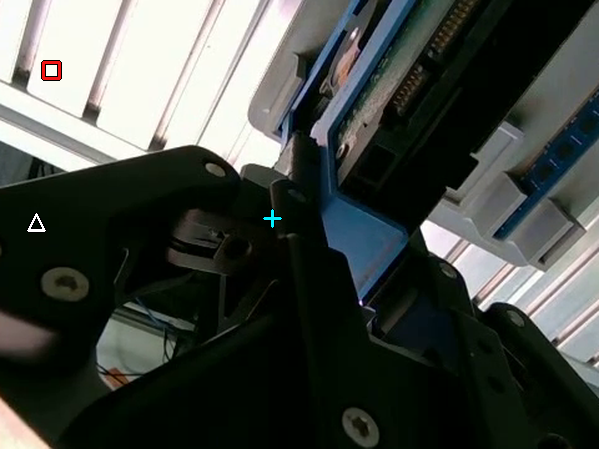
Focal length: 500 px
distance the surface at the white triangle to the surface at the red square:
9.0 inches.
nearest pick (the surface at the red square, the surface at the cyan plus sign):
The surface at the cyan plus sign.
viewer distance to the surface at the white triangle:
3.0 inches.
